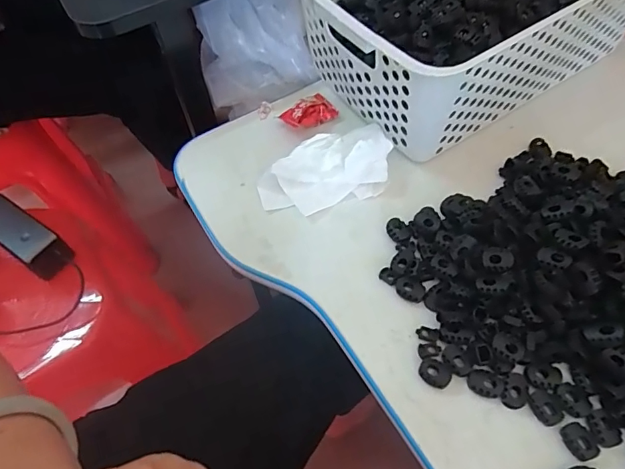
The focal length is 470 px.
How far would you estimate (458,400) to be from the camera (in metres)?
0.310

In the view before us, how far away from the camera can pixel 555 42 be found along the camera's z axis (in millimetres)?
387

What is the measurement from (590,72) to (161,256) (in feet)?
3.085

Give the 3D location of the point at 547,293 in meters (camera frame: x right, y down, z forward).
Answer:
(0.158, 0.039, 0.314)

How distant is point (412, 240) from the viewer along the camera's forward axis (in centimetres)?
37.4

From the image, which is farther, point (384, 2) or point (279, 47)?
point (279, 47)

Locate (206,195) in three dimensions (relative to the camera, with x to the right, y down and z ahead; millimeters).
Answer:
(-95, -35, 419)

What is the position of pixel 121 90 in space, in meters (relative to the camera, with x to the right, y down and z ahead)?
(-0.332, -0.251, 0.810)

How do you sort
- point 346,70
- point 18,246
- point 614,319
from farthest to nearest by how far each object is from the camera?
point 18,246 > point 346,70 > point 614,319

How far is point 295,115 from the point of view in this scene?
444 mm

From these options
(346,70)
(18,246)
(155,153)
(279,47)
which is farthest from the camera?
(155,153)

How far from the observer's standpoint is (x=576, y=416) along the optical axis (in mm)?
295

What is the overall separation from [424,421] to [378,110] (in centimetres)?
25.7

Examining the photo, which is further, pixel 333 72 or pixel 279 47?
pixel 279 47

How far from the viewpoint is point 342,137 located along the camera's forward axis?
1.386ft

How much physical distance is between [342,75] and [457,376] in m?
0.281

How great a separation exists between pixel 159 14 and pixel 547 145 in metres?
0.376

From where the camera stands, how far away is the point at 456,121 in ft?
1.286

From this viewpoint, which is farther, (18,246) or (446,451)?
(18,246)

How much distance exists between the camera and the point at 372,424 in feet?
2.777

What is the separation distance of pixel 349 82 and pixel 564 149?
0.202m

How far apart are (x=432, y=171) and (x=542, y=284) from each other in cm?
14.7

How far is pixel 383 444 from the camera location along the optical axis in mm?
835
